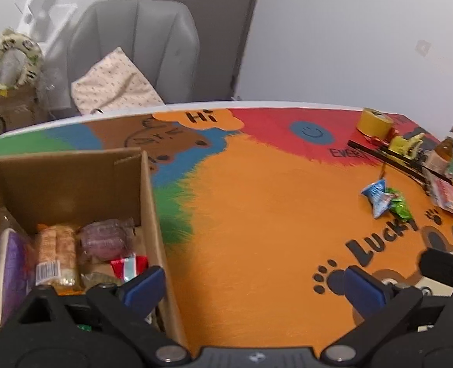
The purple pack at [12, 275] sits 0.175 m from the camera.
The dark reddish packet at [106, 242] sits 0.251 m from the camera.
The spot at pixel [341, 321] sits 0.255 m from the camera.
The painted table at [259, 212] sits 0.362 m from the camera.
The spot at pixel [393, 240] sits 0.359 m from the camera.
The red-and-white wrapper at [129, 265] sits 0.244 m from the camera.
